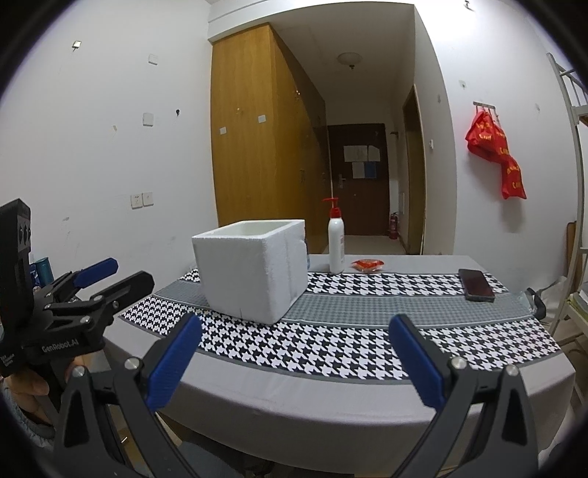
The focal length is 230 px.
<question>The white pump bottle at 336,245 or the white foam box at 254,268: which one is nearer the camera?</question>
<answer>white foam box</answer>
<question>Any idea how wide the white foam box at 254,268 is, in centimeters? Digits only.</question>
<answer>23.1</answer>
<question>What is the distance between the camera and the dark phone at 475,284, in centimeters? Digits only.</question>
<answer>40.4</answer>
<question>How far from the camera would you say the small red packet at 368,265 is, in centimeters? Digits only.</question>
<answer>57.7</answer>
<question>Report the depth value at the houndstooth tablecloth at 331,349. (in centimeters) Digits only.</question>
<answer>31.5</answer>
